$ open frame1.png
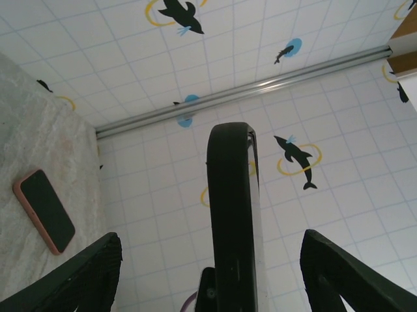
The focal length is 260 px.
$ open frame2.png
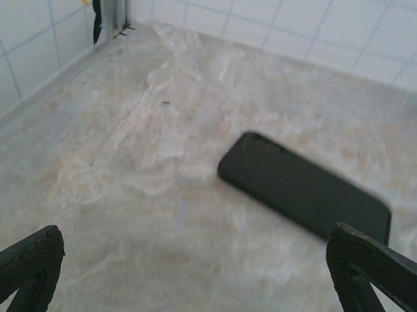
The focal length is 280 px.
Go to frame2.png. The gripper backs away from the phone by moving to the left.
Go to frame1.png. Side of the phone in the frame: left.
